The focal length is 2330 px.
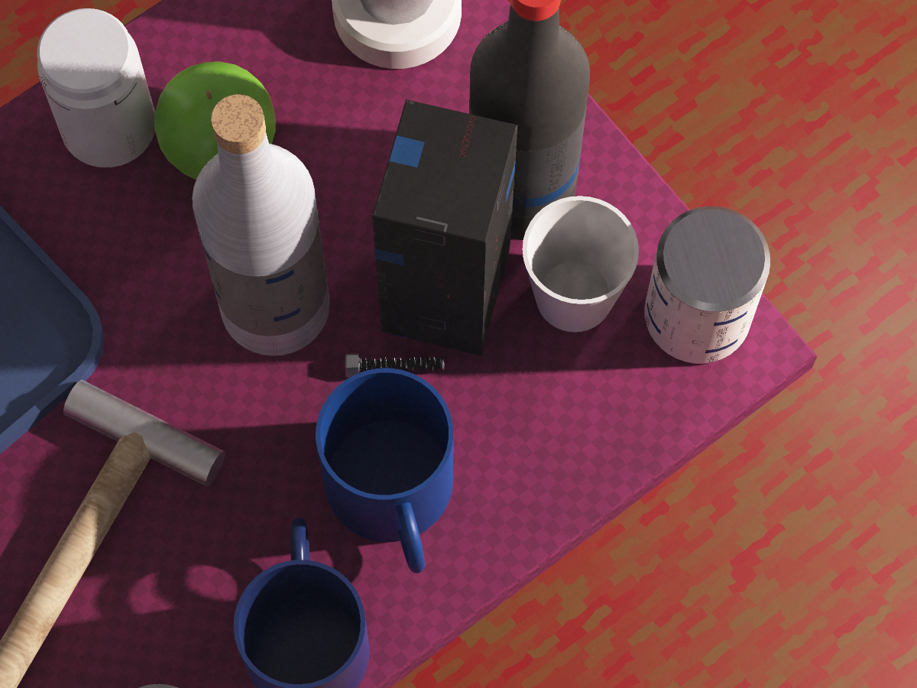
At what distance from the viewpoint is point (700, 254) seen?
4.955 ft

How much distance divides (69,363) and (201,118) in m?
0.191

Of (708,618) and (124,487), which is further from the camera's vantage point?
(708,618)

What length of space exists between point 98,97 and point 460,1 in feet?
0.912

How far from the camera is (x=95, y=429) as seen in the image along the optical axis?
1569 mm

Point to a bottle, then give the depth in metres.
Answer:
(536, 98), 1.440 metres

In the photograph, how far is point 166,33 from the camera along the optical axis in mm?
1686

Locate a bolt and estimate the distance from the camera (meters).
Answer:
(398, 363), 1.588 meters

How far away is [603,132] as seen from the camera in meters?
1.660

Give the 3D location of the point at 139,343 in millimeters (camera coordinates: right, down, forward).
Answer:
(-220, 0, 1605)

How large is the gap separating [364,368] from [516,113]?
9.24 inches

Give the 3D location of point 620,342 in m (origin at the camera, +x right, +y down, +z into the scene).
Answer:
(0.112, -0.001, 1.607)

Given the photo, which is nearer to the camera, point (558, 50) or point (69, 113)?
point (558, 50)

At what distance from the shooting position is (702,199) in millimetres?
2610

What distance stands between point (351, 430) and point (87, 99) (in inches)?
11.11

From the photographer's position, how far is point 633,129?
8.657 ft

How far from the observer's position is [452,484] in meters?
1.565

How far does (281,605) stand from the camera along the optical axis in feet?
5.051

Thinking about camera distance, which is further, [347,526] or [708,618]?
[708,618]
